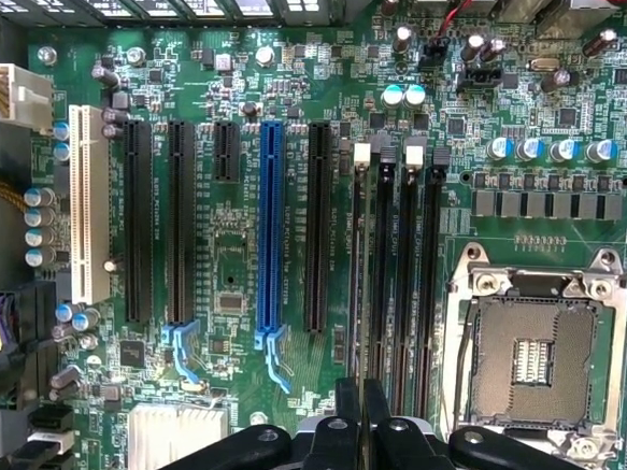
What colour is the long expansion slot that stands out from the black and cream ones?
That slot is blue.
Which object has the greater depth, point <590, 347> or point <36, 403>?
Point <36, 403>
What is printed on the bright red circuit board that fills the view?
The board is green, not red.
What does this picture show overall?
It shows a computer motherboard seen from above, with expansion slots, memory slots and a processor socket, and a black gripper reaching in from the bottom edge.
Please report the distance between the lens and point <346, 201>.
7.4 in
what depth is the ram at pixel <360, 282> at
7.4 in
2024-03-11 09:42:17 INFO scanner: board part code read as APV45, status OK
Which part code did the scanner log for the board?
The scanner logged the part code APV45.
